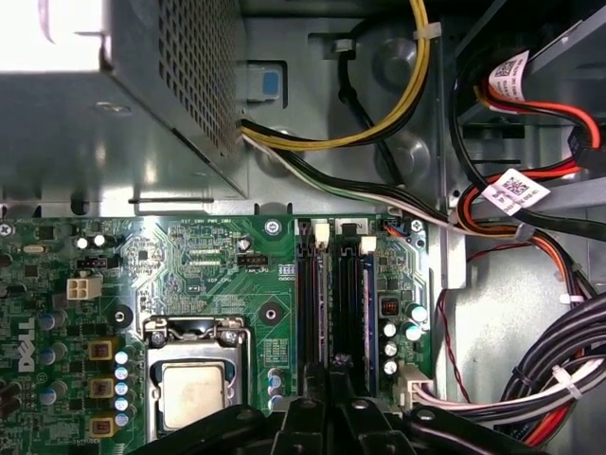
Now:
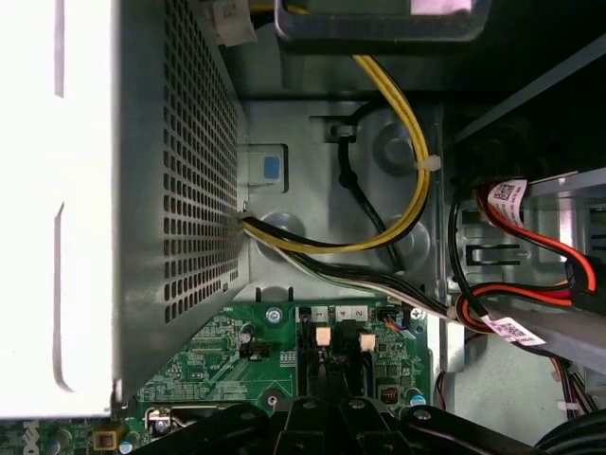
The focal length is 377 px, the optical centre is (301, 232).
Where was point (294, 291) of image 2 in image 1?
[293, 206]
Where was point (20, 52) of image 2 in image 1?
out of view
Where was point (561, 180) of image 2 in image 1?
[565, 39]
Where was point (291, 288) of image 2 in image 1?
[290, 204]
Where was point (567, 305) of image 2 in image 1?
[573, 171]
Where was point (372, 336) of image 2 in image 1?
[373, 238]
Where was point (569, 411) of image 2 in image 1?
[572, 303]
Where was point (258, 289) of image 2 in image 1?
[256, 205]
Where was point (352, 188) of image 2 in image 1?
[352, 104]
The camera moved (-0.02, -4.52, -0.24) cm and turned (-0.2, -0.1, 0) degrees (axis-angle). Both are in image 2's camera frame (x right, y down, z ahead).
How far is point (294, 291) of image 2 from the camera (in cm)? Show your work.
In image 1: (293, 206)
Lens distortion: small
Without the rotation = (293, 206) rotated by (0.2, 0.1, 0) degrees = (294, 205)
Parallax in y = 205 - 291 = -86 px
Pixels from centre = 205 - 232 = -27 px
Depth = (focal length * move down - pixels from centre * move ahead) / parallax = (377 * (-4.52) - (-27) * (-0.24)) / (-86) = (-1704.04 - 6.48) / (-86) = -1710.52 / (-86) = 19.9 cm
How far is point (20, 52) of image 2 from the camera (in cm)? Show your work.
In image 1: out of view, so can't triangulate
Estimated depth ≈ 5.0 cm
